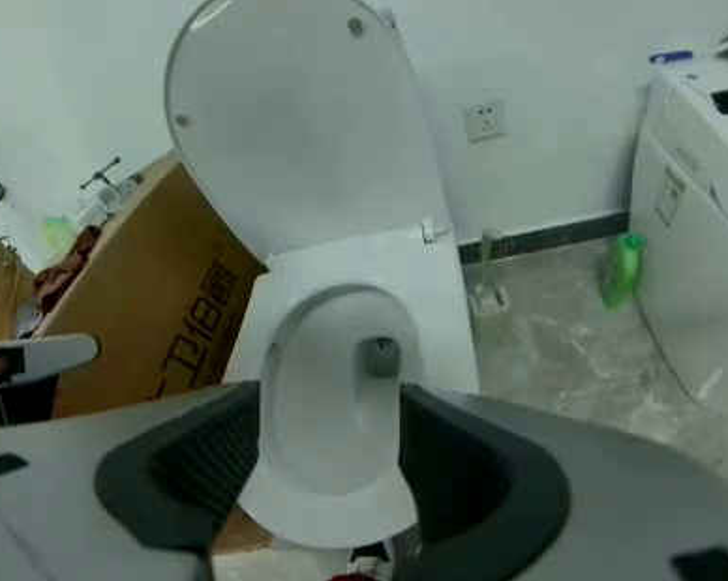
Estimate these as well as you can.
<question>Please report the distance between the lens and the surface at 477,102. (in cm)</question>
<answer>48.3</answer>
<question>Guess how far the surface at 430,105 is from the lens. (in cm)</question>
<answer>49.6</answer>
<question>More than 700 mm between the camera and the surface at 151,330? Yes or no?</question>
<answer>no</answer>
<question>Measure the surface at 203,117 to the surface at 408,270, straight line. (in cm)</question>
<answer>37.2</answer>
